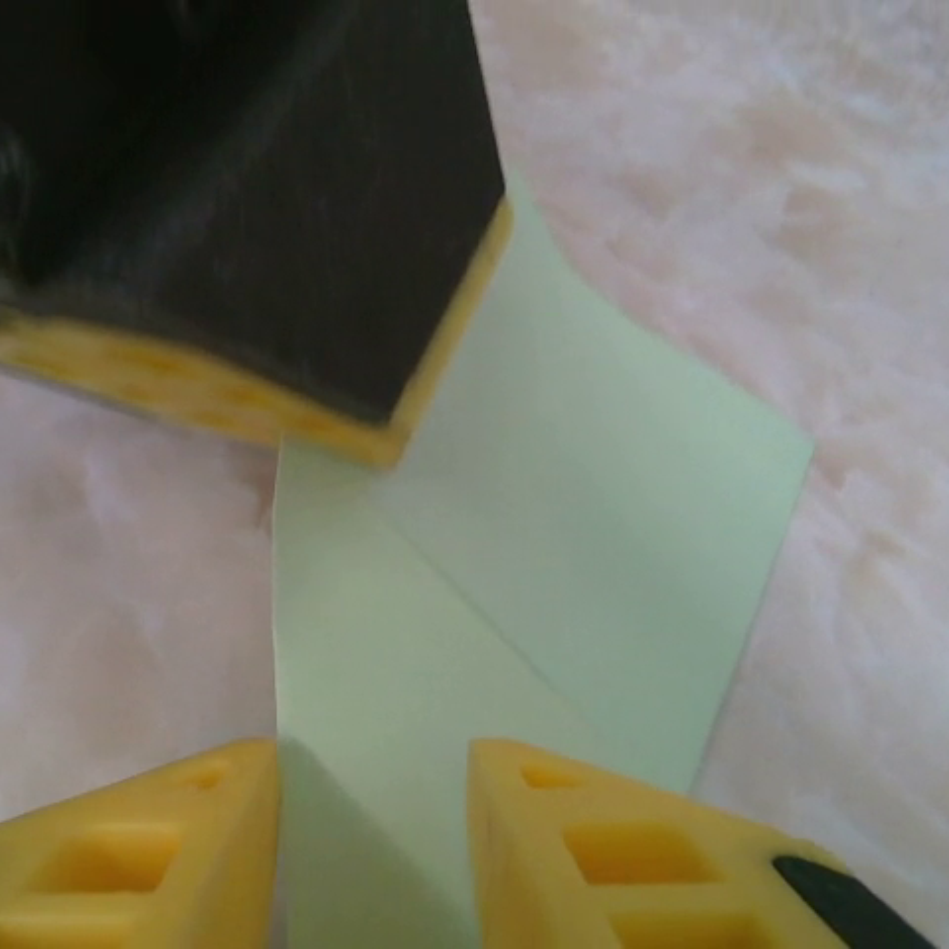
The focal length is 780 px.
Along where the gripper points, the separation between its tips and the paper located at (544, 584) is 2.2 inches.
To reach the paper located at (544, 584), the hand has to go right.
